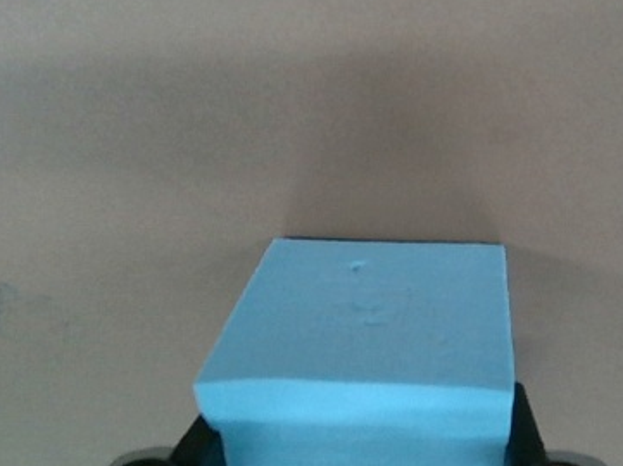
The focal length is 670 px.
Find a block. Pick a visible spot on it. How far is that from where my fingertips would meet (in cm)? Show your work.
Where the fingertips would meet: pixel (370, 438), depth ~ 16.4 cm
Block: pixel (356, 385), depth ~ 12.4 cm
Ahead = object depth - fingertip depth = 12.4 - 16.4 = -4.0 cm
Right of the fingertips ~ 0.0 cm
Down from the fingertips ~ -2.5 cm
Distance = sqrt(ahead**2 + right**2 + down**2) = sqrt((-4.0)**2 + 0.0**2 + (-2.5)**2) = 4.7 cm
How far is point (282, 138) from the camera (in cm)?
17.0
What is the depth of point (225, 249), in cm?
18.2
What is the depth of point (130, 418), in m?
0.21
